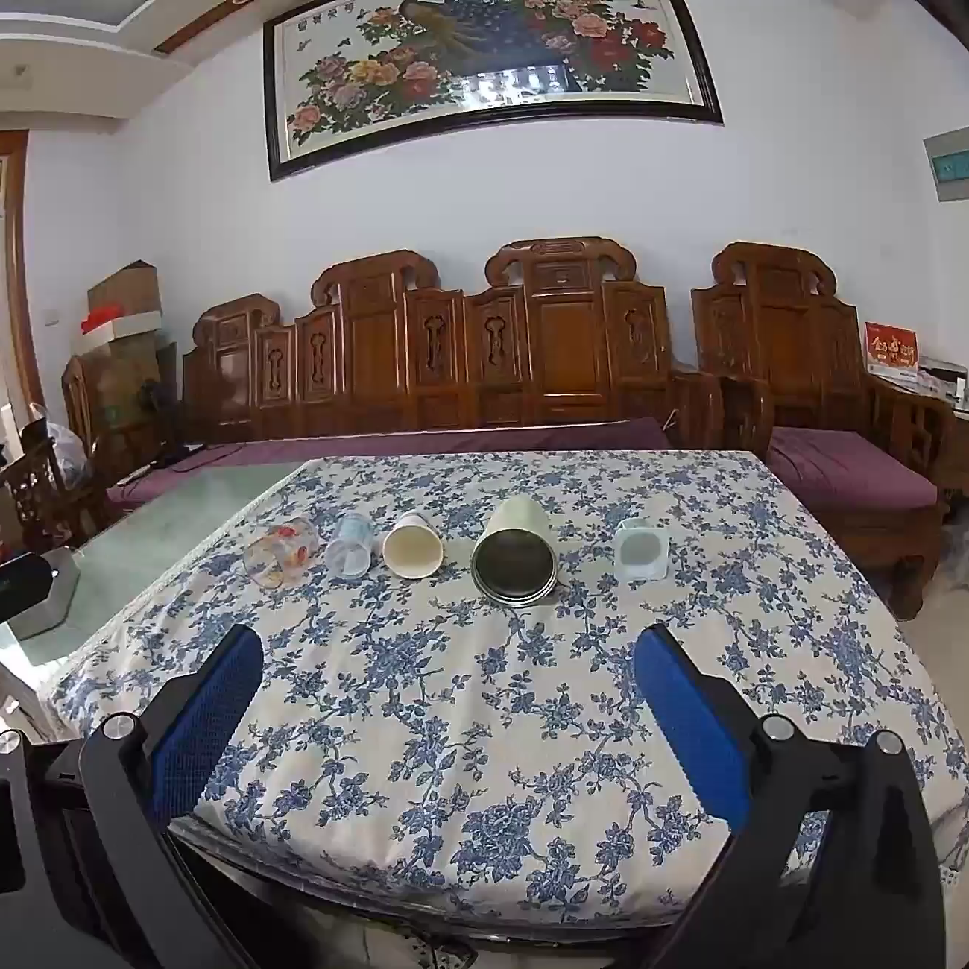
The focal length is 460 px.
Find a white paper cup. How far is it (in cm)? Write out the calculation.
Location: (411, 550)
Edge pixels: (392, 528), (435, 571)
Size in pixels = √((435 − 392)² + (571 − 528)²) = 61 px
Actual size ≈ 7.5 cm
Depth = focal length × actual size ÷ size in pixels = 460 × 7.5 ÷ 61 = 56.6 cm
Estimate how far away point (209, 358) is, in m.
1.897
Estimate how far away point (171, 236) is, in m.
1.765
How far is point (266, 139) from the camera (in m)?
1.440
